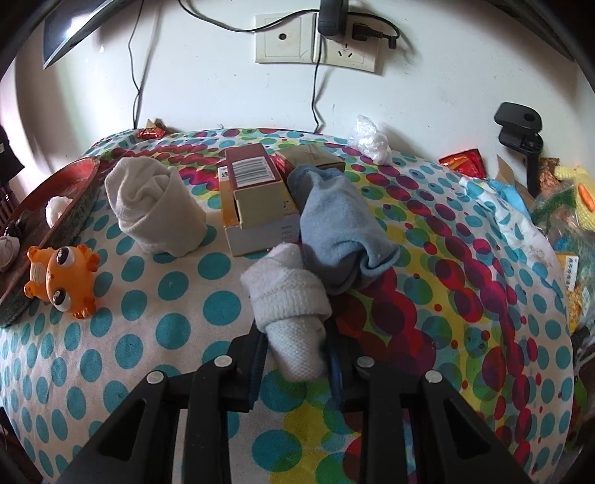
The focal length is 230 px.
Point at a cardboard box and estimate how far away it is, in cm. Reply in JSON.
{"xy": [252, 197], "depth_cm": 12.0}
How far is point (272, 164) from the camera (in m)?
0.13
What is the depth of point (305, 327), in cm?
8.9
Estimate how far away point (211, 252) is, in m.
0.16
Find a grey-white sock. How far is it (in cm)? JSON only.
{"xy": [288, 298], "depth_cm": 9.2}
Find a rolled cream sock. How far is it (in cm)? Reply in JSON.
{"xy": [154, 210], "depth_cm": 11.8}
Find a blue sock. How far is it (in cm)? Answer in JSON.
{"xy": [335, 227], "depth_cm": 10.6}
